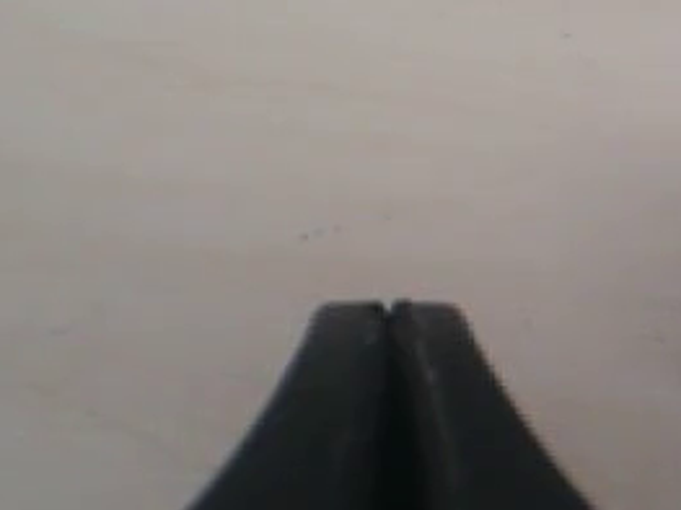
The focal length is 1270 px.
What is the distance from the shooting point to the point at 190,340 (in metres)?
0.355

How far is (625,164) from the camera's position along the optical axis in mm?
428

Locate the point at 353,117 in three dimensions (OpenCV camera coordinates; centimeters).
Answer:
(0.4, -4.6, 43.1)

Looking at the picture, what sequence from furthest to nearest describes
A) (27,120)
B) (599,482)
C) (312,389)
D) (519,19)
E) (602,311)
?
(519,19), (27,120), (602,311), (599,482), (312,389)

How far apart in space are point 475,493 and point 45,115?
35.2 centimetres

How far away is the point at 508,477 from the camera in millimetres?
89

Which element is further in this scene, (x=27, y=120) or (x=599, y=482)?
(x=27, y=120)

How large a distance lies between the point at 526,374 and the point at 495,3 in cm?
18.8

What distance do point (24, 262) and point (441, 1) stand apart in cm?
20.3

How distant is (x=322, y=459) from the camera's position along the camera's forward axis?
9.1 cm

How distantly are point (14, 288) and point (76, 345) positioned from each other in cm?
2.8

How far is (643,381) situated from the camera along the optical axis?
0.359 meters

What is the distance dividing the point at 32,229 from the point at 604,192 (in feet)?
0.592

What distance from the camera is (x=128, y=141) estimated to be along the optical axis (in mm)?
412

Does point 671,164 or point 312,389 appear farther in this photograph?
point 671,164

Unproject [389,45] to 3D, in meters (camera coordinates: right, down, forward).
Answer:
(0.018, -0.077, 0.465)

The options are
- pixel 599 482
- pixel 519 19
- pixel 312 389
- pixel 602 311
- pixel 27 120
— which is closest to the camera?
pixel 312 389

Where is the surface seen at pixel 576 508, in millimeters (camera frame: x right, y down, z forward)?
(15, 16, 86)

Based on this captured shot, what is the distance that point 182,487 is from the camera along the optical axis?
322 millimetres

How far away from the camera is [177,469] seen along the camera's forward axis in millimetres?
326

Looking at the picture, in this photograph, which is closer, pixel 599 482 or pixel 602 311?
pixel 599 482

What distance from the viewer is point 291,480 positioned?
0.088 m

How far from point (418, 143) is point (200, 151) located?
2.86 inches
